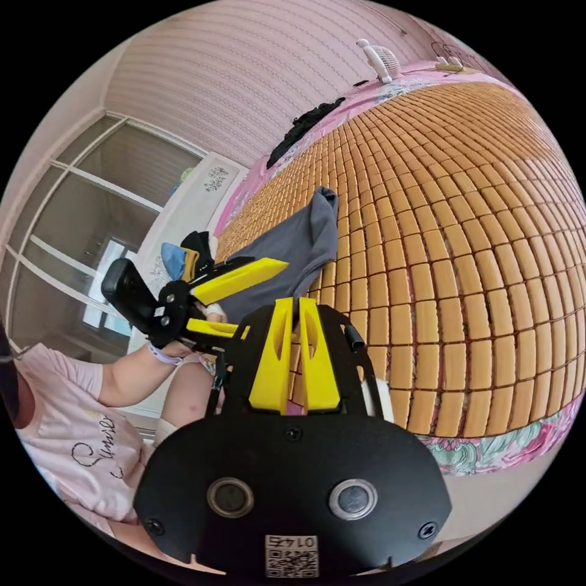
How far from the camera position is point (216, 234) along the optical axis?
134.1cm

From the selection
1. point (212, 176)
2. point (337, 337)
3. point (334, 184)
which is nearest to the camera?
point (337, 337)

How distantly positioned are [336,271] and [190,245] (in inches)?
38.76

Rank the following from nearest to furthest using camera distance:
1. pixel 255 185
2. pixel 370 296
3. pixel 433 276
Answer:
1. pixel 433 276
2. pixel 370 296
3. pixel 255 185

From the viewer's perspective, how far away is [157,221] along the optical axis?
1.115 m

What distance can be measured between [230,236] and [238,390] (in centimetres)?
97.7

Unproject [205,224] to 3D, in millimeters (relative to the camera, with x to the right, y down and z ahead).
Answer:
(-812, -664, 1372)

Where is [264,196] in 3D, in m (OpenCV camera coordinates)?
(-0.139, -0.474, 0.722)

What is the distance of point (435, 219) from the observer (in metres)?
0.149

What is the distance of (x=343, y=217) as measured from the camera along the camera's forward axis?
0.272m

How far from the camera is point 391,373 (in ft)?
0.467

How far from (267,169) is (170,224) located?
0.953m

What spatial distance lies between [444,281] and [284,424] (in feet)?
0.602

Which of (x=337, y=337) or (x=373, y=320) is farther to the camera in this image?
(x=373, y=320)

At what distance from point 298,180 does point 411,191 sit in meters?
0.420

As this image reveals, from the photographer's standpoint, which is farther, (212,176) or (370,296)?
(212,176)

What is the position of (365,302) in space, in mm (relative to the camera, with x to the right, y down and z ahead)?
(86, 6, 192)

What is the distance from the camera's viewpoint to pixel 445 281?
0.129 m

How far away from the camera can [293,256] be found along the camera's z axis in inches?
12.92

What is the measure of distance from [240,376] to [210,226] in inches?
65.87

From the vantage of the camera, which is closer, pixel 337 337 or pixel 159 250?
pixel 337 337

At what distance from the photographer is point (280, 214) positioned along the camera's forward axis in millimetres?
489

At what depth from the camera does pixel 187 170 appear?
1.416 m
